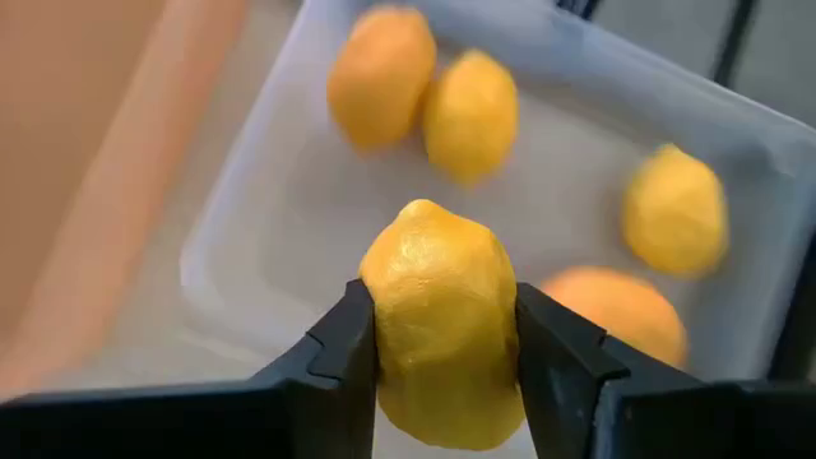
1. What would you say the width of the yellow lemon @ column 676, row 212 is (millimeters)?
roughly 58mm
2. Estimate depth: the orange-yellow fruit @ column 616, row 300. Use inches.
It's about 7.8in away.
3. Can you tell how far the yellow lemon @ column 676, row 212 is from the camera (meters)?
0.214m.
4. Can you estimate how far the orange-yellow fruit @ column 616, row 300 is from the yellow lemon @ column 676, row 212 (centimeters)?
The distance is about 6.0cm.
